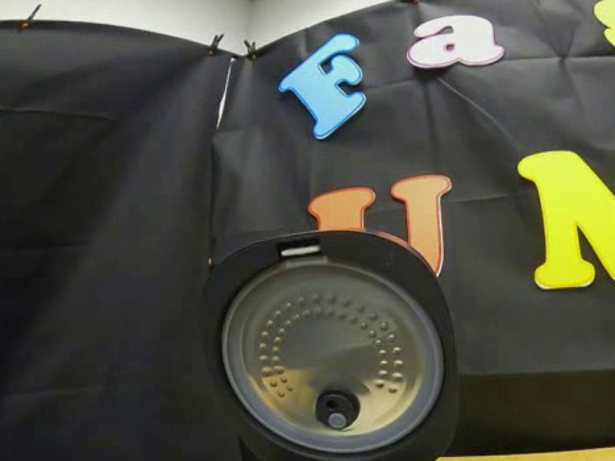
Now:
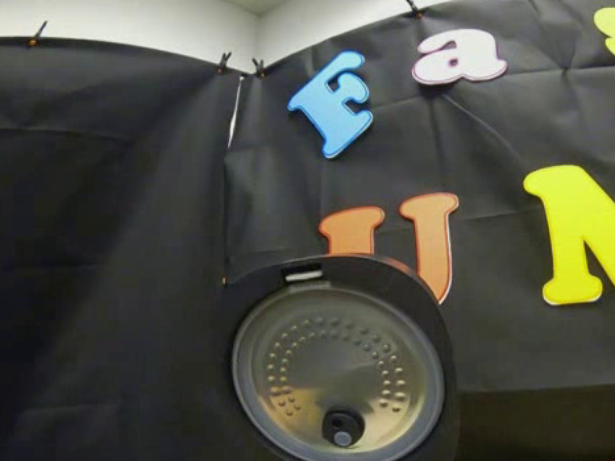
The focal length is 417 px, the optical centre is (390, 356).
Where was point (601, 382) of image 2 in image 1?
[592, 368]
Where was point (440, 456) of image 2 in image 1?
[437, 439]
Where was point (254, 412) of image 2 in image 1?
[245, 394]
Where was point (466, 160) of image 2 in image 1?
[460, 143]
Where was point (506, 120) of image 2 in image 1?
[501, 105]
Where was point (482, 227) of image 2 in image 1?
[475, 209]
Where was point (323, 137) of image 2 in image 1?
[314, 118]
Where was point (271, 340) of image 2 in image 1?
[264, 318]
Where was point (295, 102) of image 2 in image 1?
[286, 83]
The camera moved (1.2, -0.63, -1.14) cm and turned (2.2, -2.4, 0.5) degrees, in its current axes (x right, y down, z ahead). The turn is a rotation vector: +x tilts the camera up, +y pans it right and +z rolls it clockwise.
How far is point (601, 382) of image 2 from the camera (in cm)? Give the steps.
In image 1: (592, 368)
Lens distortion: too large to triangulate
Depth by eye: about 68.0 cm
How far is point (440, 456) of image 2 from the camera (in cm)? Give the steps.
In image 1: (437, 439)
Lens distortion: too large to triangulate
Depth by eye: about 36.8 cm
